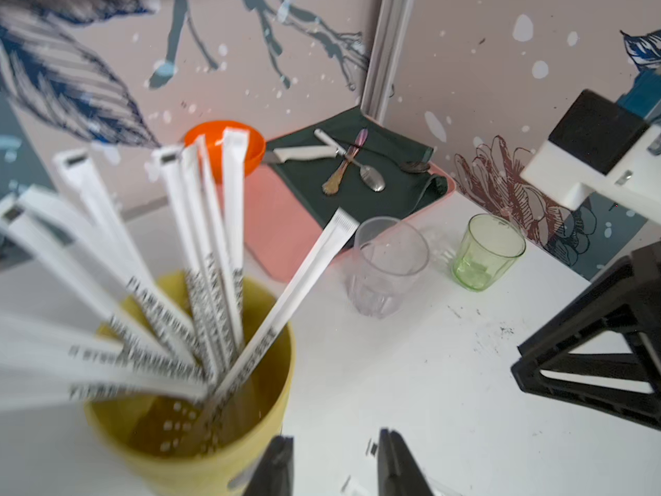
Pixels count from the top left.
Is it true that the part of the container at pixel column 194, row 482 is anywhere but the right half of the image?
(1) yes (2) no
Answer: 1
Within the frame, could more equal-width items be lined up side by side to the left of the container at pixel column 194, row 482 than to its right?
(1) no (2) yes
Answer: 1
